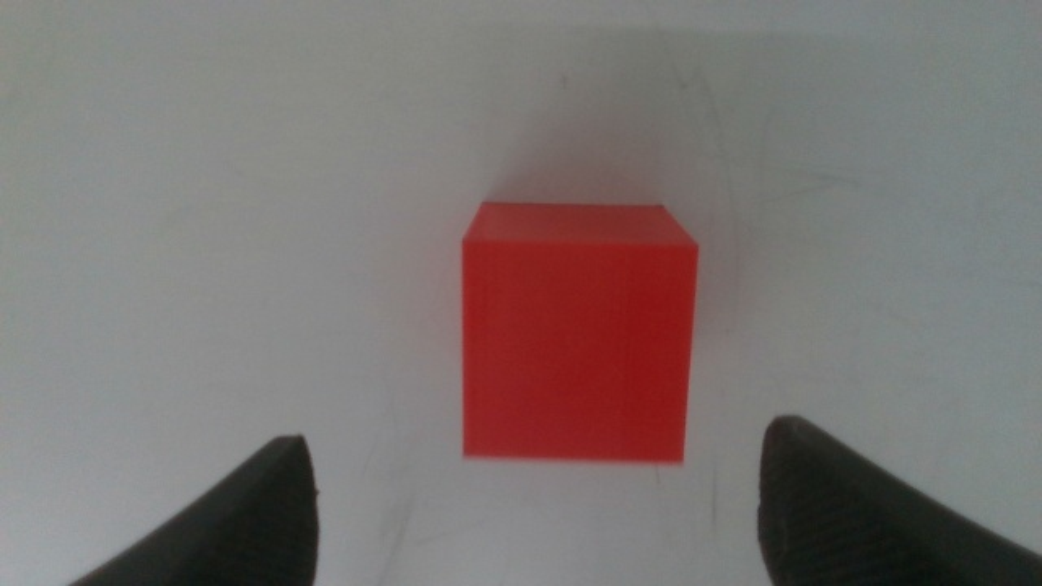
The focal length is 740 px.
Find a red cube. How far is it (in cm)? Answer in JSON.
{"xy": [577, 269], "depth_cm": 15.1}
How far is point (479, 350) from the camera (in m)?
0.16
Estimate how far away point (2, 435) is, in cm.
22.2
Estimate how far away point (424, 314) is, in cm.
21.0
